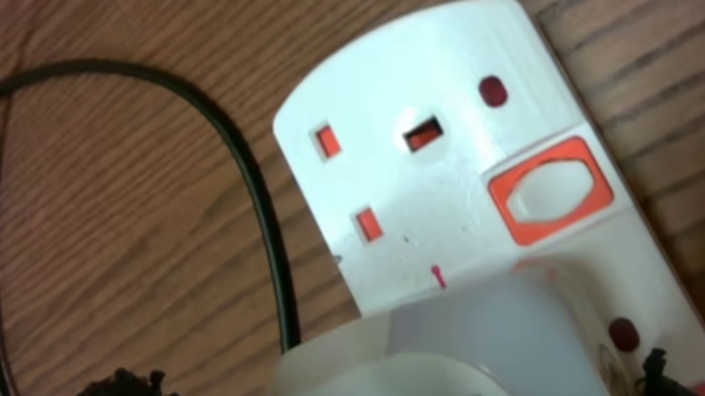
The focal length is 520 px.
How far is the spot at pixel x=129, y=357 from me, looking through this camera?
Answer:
The range from the camera to the spot at pixel x=129, y=357 is 8.3 in.
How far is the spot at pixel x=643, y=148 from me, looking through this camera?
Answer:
The range from the camera to the spot at pixel x=643, y=148 is 4.4 in.
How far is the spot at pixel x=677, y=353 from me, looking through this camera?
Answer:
The range from the camera to the spot at pixel x=677, y=353 is 3.7 in.
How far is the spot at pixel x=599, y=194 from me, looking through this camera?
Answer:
The range from the camera to the spot at pixel x=599, y=194 is 3.9 in.
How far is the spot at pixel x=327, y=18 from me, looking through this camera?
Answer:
The range from the camera to the spot at pixel x=327, y=18 is 6.0 in.
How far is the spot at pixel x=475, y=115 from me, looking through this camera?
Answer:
The range from the camera to the spot at pixel x=475, y=115 is 4.2 in.
